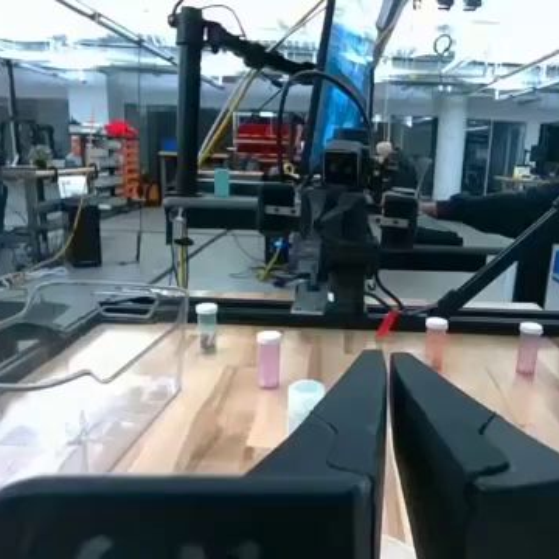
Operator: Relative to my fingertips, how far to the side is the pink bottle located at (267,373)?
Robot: Left: 3.0 in.
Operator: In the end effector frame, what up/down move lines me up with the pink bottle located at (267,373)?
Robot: Down: 6.6 in.
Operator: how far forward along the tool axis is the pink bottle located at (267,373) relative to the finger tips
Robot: ~11.3 in.
